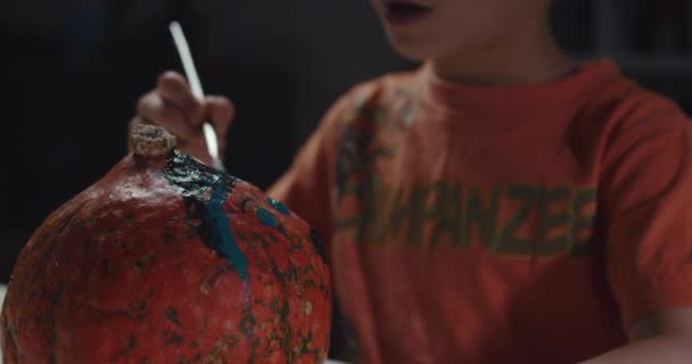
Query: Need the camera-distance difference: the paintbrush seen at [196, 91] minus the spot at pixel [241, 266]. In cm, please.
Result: 32.4 cm
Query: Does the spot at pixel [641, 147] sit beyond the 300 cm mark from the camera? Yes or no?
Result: no
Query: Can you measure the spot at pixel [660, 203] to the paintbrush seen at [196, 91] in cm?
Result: 41.0 cm
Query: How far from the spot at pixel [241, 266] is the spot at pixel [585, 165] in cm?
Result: 51.9 cm
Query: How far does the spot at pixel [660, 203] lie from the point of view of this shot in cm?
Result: 112.2 cm
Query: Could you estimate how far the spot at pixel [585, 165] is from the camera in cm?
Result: 120.2 cm
